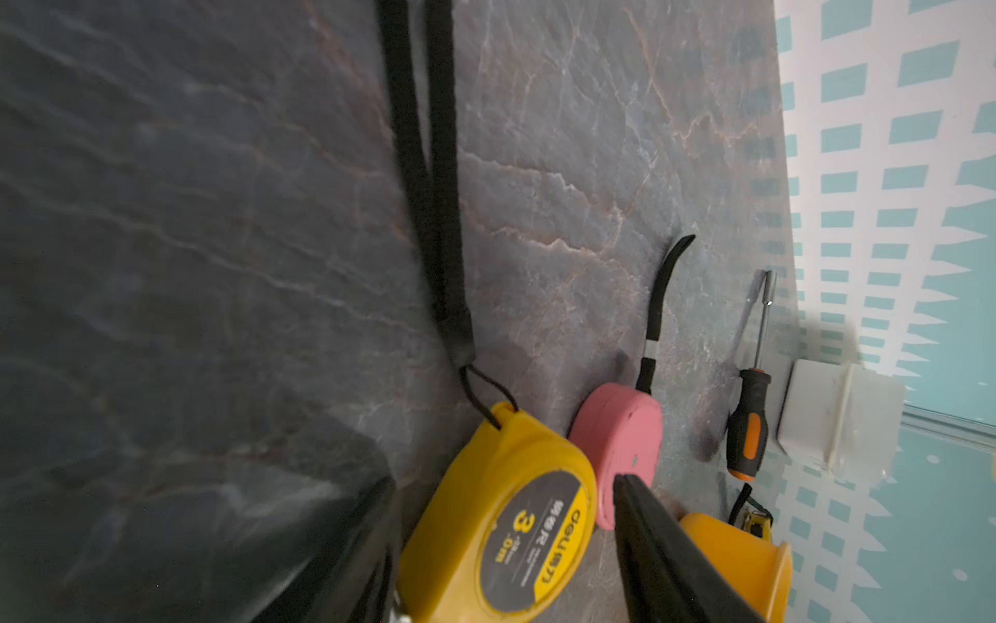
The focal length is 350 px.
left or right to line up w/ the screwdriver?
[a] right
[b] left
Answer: a
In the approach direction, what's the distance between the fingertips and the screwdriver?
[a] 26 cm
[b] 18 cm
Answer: b
